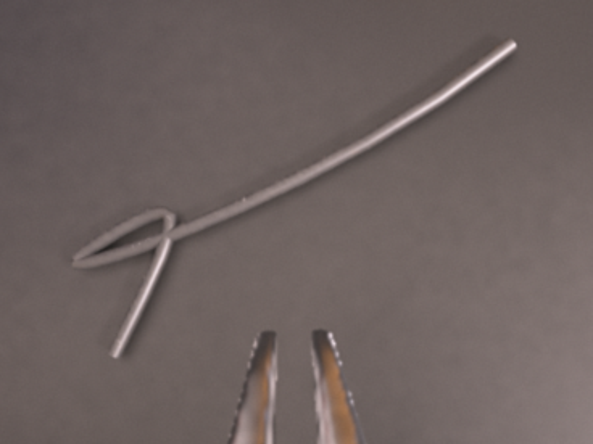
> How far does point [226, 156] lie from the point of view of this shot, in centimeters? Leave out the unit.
28.9
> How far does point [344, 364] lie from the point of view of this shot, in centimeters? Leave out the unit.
24.8
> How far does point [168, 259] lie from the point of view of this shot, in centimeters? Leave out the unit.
28.4
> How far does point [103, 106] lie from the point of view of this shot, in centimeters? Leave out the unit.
31.6
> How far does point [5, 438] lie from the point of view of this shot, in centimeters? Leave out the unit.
28.5
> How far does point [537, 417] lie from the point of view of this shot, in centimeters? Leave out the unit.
22.2
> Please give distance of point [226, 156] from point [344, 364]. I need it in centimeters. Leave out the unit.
11.8
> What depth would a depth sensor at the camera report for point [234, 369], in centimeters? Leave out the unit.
26.1
